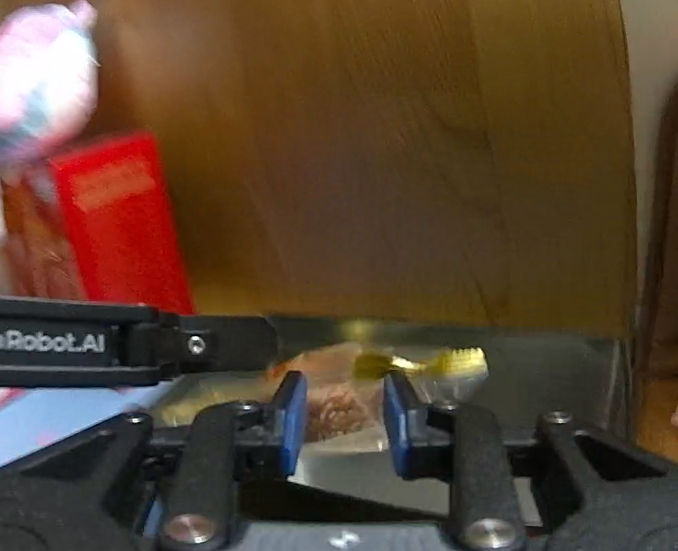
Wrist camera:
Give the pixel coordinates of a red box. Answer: (121, 220)
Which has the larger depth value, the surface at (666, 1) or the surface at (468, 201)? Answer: The surface at (468, 201)
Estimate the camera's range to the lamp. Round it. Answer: Not in frame
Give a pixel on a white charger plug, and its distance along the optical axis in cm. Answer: Not in view
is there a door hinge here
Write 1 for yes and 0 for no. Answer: 0
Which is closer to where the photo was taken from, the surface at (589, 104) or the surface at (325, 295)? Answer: The surface at (589, 104)
